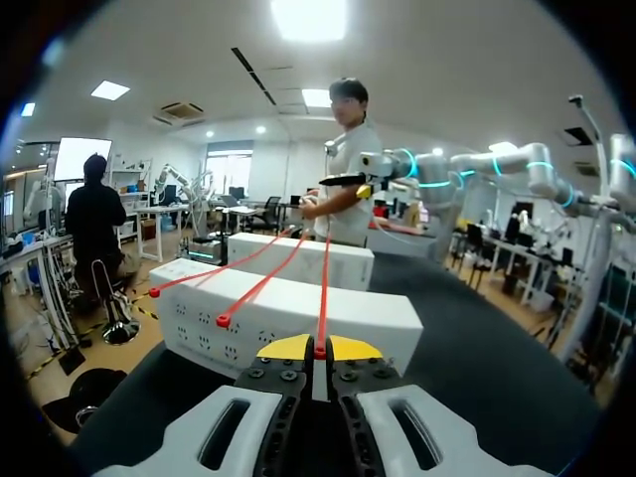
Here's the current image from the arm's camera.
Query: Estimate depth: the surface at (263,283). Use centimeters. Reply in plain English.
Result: From the lens, the surface at (263,283) is about 19.6 cm away.
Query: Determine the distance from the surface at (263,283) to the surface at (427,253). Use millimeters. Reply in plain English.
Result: The surface at (263,283) and the surface at (427,253) are 1999 mm apart.
